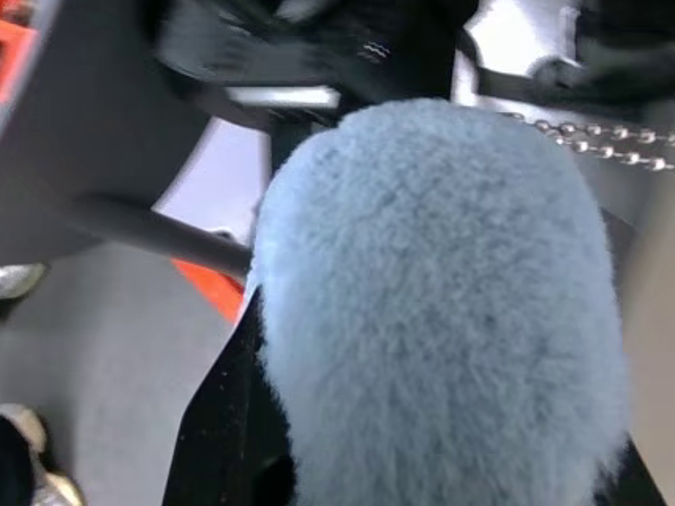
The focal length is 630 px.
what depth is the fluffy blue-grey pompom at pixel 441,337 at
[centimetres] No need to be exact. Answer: about 6 centimetres
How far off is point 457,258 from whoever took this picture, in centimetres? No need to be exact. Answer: about 6 centimetres
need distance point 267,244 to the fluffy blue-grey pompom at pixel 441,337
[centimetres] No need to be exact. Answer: about 2 centimetres
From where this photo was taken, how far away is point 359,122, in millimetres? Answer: about 70 millimetres
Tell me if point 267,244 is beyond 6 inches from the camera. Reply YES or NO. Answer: NO
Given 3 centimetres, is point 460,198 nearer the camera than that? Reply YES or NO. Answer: NO
